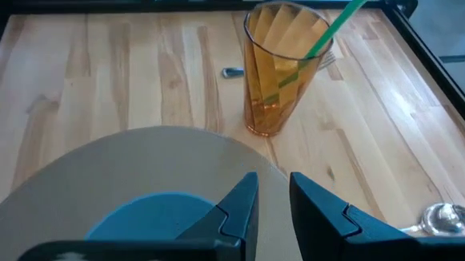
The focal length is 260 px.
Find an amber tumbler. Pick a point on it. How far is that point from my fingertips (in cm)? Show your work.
Where the fingertips would meet: pixel (280, 186), depth ≈ 10.9 cm
Amber tumbler: pixel (285, 27), depth ≈ 29.3 cm
Forward = object depth - fingertip depth = 29.3 - 10.9 = 18.4 cm
Right of the fingertips ≈ 2.3 cm
Down from the fingertips ≈ -14.8 cm
Total distance = sqrt(forward^2 + right^2 + down^2) = sqrt(18.4^2 + 2.3^2 + (-14.8)^2) = 23.7 cm
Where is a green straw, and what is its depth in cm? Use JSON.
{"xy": [330, 34], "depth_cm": 24.1}
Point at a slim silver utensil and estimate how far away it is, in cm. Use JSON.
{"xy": [234, 72], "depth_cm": 42.8}
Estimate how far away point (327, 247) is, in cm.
7.0
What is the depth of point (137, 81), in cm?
39.7
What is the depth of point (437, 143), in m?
0.410
